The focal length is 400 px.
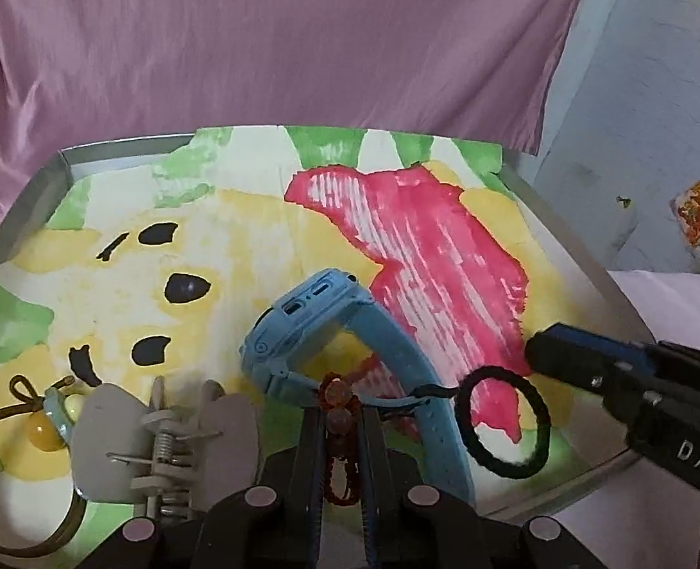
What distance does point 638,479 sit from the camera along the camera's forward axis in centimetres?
15.7

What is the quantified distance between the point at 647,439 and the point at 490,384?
0.095m

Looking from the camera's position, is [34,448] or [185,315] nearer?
[34,448]

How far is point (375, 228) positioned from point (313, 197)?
0.146ft

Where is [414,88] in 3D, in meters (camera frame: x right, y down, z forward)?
(0.152, -0.465, 0.845)

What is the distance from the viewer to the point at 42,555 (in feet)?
0.258

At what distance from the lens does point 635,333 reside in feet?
0.650

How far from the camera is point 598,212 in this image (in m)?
1.083

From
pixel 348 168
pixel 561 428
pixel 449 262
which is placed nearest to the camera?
pixel 561 428

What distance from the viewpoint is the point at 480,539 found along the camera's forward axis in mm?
58

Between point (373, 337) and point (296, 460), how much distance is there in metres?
0.082

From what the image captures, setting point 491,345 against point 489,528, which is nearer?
point 489,528

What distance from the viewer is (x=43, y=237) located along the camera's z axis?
0.586 ft

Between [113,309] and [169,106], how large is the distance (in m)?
0.682

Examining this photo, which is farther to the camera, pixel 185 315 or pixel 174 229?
pixel 174 229

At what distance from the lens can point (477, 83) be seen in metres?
0.864

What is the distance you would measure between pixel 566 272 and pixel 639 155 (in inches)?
41.01

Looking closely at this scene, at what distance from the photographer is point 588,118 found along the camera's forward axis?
1060 mm

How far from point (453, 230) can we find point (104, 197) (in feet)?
0.758

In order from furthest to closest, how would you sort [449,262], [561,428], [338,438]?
[449,262], [561,428], [338,438]

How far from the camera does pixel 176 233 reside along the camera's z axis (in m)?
0.207

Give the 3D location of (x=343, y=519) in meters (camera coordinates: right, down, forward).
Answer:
(-0.002, 0.083, 0.122)

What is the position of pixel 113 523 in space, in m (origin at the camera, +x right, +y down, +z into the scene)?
(-0.082, 0.081, 0.100)
